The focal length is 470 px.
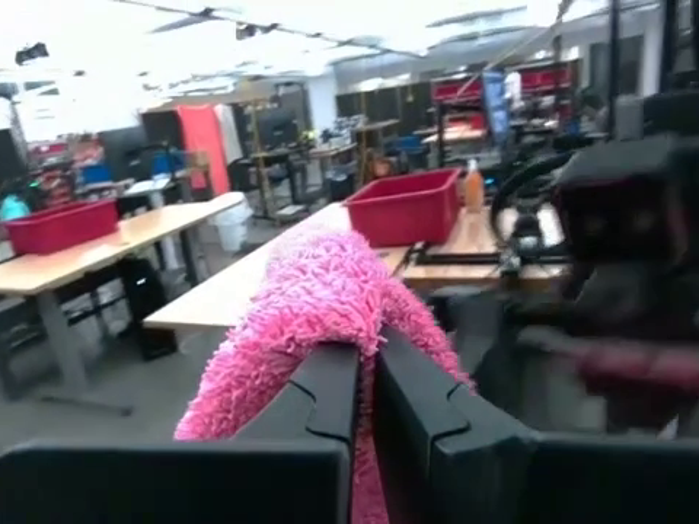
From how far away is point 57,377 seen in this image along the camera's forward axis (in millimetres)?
3061

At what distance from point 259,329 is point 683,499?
7.3cm

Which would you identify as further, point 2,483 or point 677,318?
point 677,318

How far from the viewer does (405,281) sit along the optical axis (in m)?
1.664

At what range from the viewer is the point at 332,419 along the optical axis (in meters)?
0.063

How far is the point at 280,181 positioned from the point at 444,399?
5218 mm

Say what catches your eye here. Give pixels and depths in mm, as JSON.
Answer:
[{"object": "shaggy pink towel", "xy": [318, 307], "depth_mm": 93}]

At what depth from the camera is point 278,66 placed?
5214 mm

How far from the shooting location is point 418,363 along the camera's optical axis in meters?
0.083

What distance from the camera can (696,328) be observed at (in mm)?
180

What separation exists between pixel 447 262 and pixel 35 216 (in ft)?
8.221

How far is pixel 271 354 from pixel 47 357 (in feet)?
13.131

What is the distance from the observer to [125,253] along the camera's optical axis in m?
2.654

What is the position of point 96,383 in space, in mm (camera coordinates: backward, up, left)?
(-2957, -793, 1650)

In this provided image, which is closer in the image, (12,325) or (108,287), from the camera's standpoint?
(12,325)

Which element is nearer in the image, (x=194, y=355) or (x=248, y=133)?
(x=194, y=355)

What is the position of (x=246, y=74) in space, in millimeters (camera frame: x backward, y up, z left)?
(-5187, 2083, 1149)

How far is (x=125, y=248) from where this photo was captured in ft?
8.785
